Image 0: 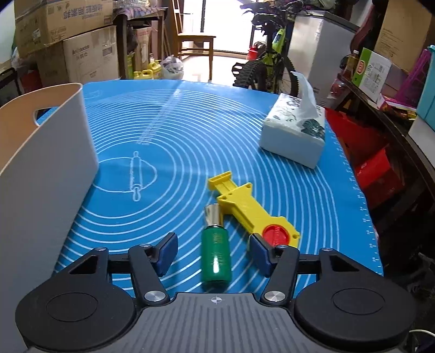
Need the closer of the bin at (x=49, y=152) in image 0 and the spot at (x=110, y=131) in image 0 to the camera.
bin at (x=49, y=152) in image 0
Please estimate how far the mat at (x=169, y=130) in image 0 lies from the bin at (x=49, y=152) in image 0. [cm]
20.1
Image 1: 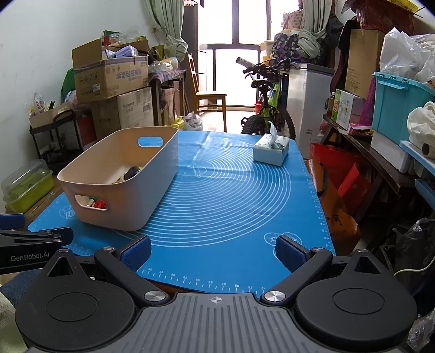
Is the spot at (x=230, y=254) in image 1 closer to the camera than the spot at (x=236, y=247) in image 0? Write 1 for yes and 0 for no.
0
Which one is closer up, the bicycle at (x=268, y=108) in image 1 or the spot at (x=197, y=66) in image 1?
bicycle at (x=268, y=108) in image 1
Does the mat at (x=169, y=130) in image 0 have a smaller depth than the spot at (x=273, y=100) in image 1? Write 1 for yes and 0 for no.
1
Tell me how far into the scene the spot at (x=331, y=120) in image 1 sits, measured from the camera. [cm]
112.5
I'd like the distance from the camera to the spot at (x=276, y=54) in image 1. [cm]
185.6
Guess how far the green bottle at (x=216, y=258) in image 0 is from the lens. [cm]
15.2
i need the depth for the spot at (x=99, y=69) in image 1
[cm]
84.2
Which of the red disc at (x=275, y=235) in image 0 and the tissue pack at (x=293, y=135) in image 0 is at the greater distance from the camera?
tissue pack
